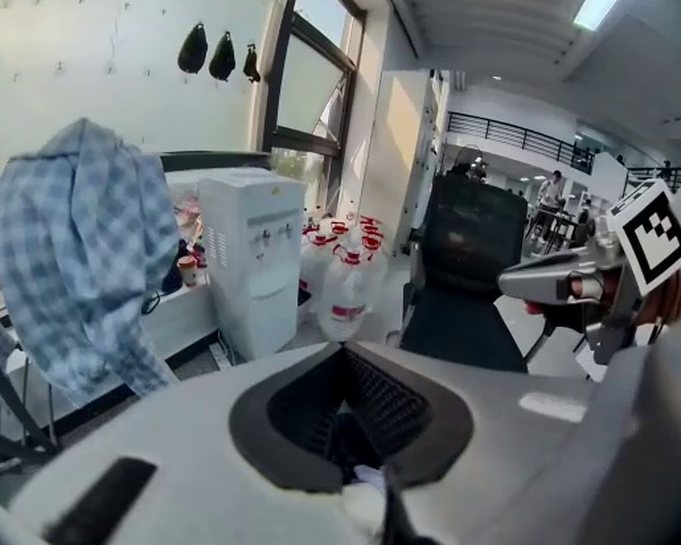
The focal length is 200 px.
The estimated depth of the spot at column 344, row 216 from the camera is 189.1 cm.
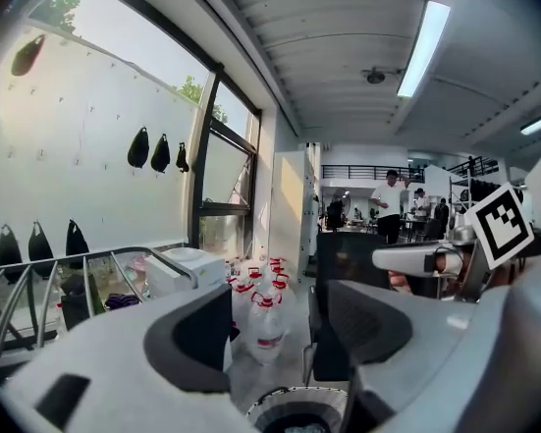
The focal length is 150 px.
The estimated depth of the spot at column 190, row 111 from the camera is 100.7 cm.
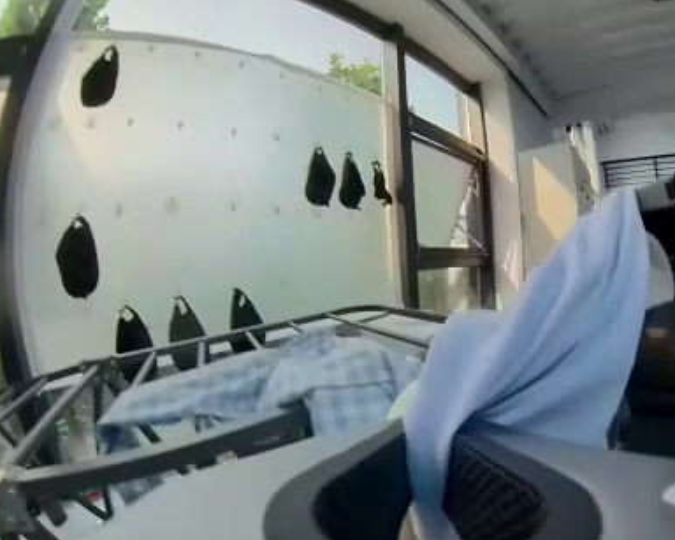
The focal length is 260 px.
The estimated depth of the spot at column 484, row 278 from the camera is 184.7 cm.
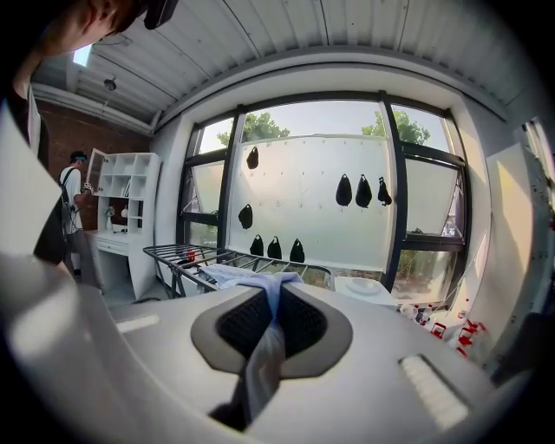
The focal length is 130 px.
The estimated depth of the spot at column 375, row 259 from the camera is 94.9 cm.
